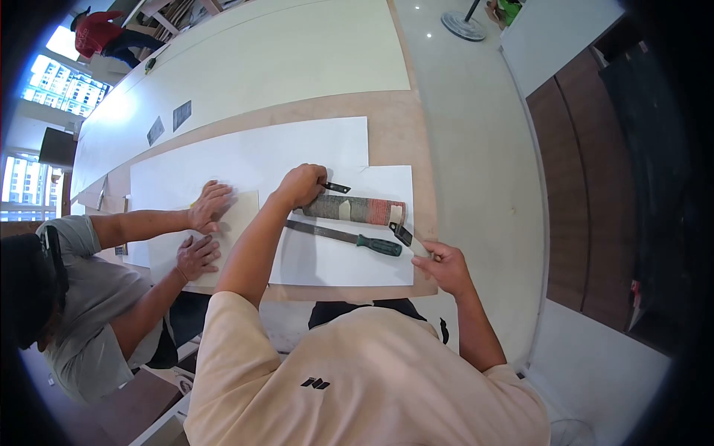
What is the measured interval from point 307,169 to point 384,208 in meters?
0.18

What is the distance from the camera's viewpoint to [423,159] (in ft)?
1.69

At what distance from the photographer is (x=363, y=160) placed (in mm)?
533

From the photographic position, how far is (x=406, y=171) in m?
0.52

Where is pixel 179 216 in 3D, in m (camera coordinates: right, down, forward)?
(-0.458, -0.023, 0.496)

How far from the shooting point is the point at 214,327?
0.24 metres

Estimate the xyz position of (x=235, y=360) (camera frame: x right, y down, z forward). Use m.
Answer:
(-0.132, 0.157, 0.208)

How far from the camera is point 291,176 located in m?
0.46

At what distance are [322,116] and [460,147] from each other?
3.348 ft

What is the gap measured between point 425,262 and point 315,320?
50.5cm

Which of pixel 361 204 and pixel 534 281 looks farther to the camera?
pixel 534 281

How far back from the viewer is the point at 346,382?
233 millimetres

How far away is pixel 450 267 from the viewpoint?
1.265ft

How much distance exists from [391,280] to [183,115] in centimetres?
85.8

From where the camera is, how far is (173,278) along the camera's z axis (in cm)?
50.8

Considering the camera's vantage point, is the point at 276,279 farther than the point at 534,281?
No

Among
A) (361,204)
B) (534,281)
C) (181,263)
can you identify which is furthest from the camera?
(534,281)

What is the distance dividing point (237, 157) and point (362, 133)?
341 mm

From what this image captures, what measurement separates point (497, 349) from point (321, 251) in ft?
1.48

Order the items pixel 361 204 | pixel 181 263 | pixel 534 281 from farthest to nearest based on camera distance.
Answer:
pixel 534 281 > pixel 181 263 > pixel 361 204

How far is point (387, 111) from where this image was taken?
1.729ft

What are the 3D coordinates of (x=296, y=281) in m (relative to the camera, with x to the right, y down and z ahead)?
(-0.130, 0.139, 0.549)
